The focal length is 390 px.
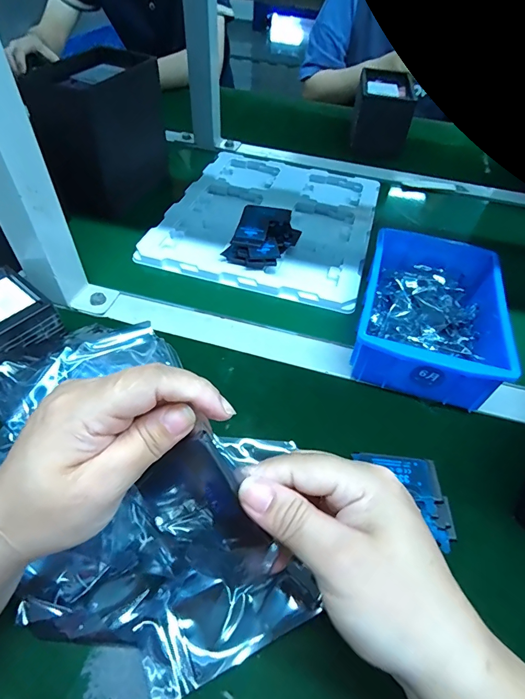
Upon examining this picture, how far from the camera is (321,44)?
38.63 inches

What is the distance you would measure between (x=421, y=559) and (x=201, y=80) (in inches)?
30.20

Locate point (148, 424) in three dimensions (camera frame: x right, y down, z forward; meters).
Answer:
(-0.053, 0.035, 0.181)

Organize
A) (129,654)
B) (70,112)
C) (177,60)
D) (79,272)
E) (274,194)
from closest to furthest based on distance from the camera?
(129,654), (79,272), (70,112), (274,194), (177,60)

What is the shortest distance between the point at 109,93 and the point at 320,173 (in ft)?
1.113

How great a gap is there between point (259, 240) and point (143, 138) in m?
0.271

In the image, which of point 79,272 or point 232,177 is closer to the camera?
point 79,272

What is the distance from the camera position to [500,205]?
2.072 ft

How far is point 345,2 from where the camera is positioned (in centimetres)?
91.9

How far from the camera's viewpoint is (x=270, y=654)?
23.6 centimetres

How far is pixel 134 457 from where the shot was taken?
0.564ft

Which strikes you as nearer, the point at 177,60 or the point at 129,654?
the point at 129,654

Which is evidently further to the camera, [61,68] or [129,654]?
[61,68]

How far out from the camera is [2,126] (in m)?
0.303

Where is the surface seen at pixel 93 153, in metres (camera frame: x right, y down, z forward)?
(-0.226, -0.262, 0.523)

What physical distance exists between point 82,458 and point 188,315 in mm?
290

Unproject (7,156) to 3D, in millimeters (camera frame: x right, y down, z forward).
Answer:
(-206, -155, 315)

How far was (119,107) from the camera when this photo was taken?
521mm

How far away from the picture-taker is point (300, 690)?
0.739 feet

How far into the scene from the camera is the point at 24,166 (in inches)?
12.94

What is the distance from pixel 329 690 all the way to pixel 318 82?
47.48 inches

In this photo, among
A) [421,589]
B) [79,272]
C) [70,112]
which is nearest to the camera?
[421,589]

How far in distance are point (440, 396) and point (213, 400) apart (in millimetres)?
263
